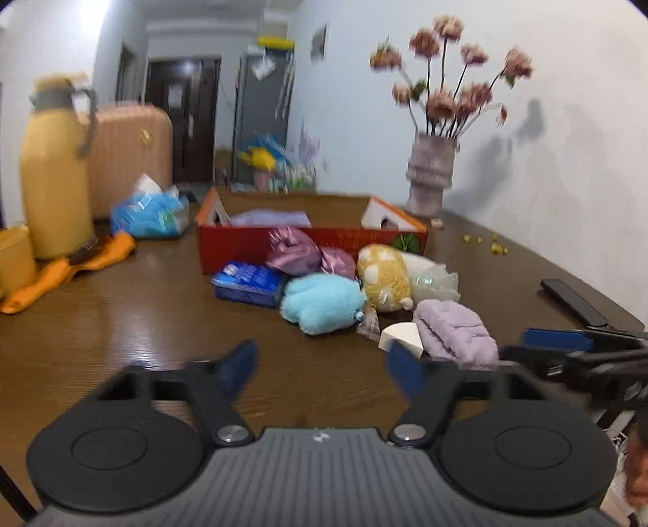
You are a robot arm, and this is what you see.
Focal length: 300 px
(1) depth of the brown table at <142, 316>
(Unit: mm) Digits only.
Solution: 282
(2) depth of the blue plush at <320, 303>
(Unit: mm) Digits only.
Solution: 291
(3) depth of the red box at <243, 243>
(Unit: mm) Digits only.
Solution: 369
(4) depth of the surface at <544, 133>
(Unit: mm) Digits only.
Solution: 585
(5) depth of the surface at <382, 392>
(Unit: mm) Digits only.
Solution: 234
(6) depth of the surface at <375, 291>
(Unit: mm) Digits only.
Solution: 323
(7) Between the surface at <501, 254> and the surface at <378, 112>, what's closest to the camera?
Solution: surface at <501, 254>
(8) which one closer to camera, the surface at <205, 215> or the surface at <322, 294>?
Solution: surface at <322, 294>
